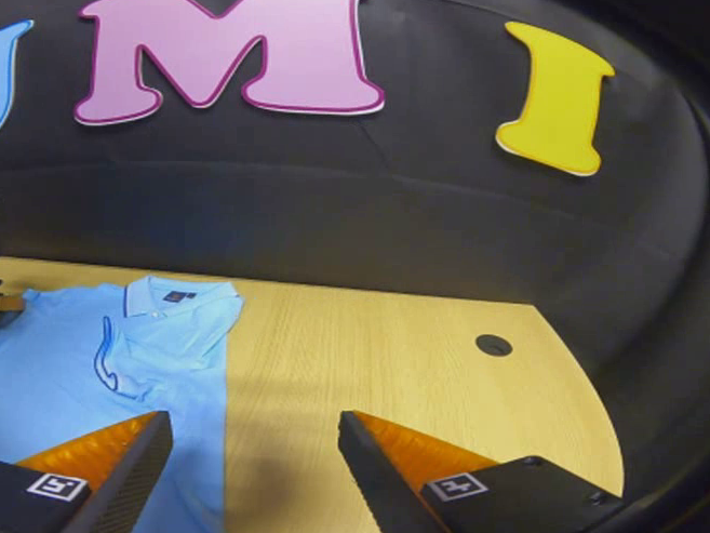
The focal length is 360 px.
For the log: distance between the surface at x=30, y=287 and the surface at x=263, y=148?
19.5 inches.
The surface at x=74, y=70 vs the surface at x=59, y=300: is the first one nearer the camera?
Yes.
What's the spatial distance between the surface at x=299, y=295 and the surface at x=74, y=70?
20.5 inches.
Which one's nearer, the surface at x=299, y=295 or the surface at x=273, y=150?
The surface at x=273, y=150.
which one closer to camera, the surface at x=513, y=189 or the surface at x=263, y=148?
The surface at x=263, y=148.
